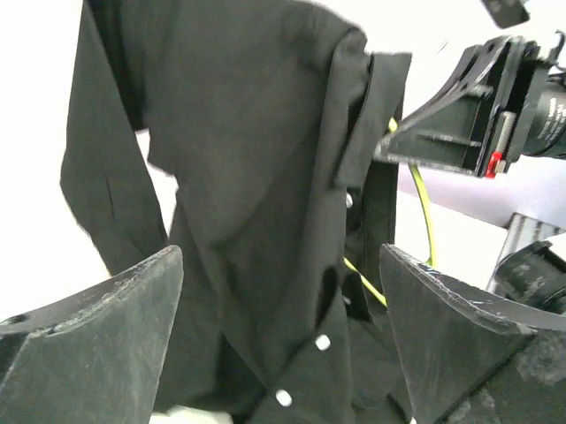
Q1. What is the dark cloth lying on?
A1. A white surface.

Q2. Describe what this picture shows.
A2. A dark, limp garment with pale buttons is spread over a white surface, with the camera's own gripper fingers at the bottom edge and another robot gripper at the upper right.

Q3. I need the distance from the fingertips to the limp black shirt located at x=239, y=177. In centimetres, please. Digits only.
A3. 15.0

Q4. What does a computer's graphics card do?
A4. It produces the images that are shown on the screen.

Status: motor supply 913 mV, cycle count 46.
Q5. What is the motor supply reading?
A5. 913 mV.

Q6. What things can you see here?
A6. A dark buttoned garment, a yellow cord, a black robot gripper, two gripper fingers at the bottom edge and a white surface.

